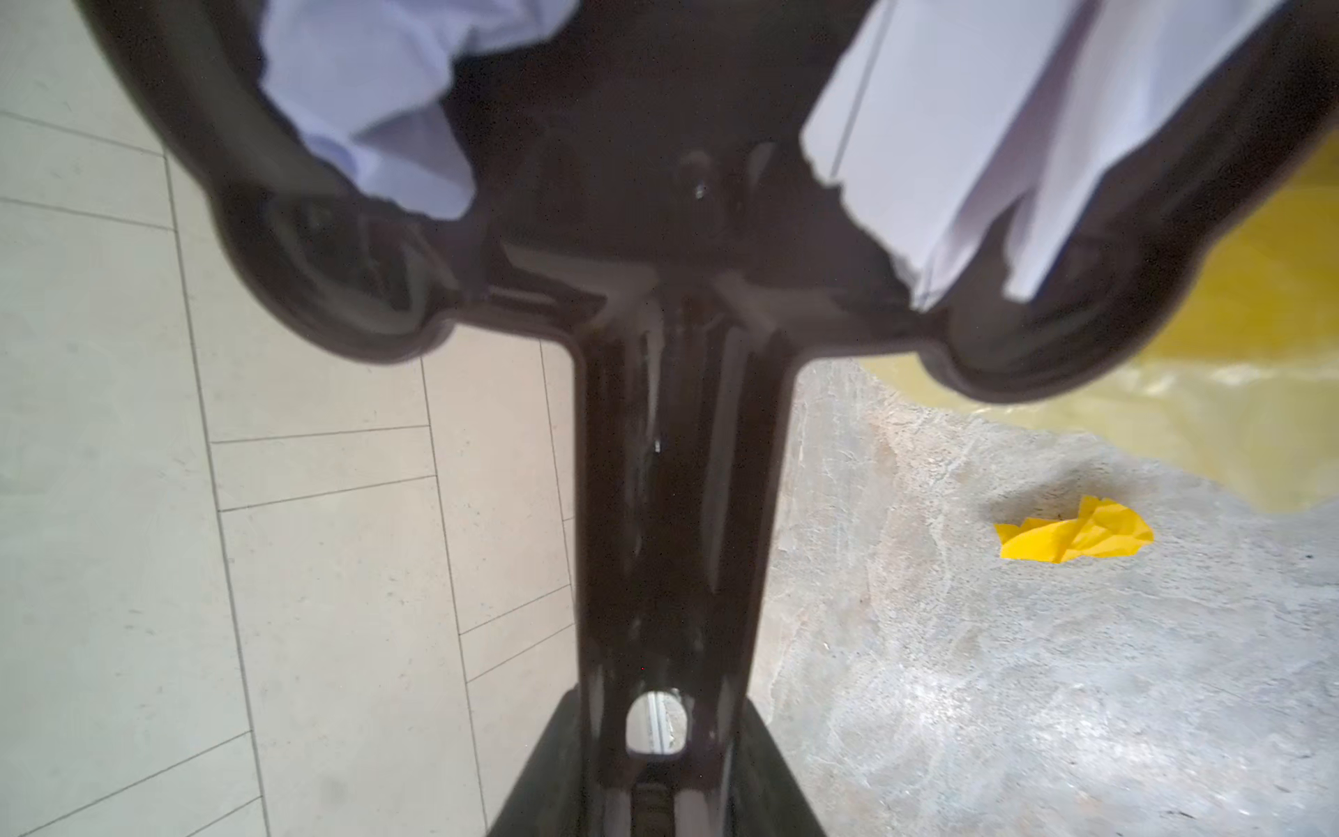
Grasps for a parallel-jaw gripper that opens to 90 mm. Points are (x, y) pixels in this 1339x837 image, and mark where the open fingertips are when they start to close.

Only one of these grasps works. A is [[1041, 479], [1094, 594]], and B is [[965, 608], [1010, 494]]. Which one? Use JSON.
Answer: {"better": "A", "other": "slips"}

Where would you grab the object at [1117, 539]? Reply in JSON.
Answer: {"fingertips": [[1050, 490], [1077, 575]]}

